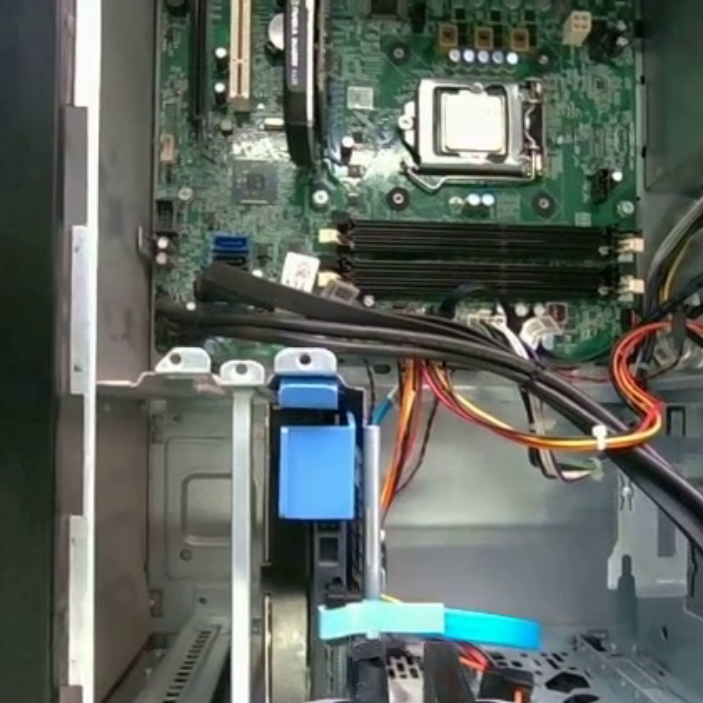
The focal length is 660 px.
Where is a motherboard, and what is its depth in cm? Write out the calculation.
Position in the image: (401, 154)
Edge pixels: (156, 177), (637, 177)
Size in the image = 637 - 156 = 481 px
True size: about 24.6 cm
Depth = focal length * true size / size in the image = 660 * 24.6 / 481 = 33.8 cm
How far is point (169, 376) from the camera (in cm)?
19.5
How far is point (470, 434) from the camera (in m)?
0.351
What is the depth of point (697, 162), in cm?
31.7
